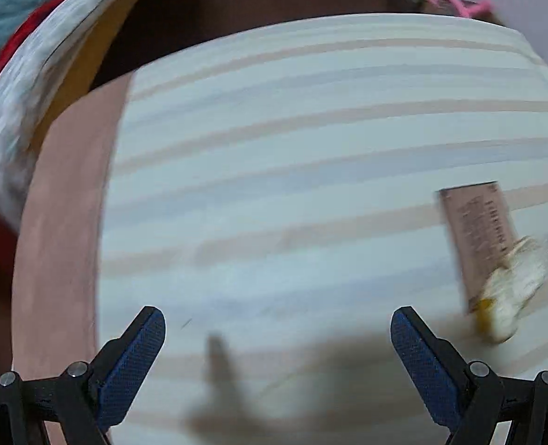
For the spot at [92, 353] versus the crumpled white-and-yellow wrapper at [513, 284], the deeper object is the spot at [92, 353].
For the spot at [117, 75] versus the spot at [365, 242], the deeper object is the spot at [117, 75].
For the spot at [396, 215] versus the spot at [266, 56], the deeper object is the spot at [266, 56].
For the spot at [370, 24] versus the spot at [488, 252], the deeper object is the spot at [370, 24].
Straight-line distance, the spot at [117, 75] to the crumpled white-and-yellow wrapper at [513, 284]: 1.382 m.
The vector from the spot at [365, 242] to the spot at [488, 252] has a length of 0.078 m.
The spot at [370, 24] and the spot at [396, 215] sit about 0.199 m from each other.
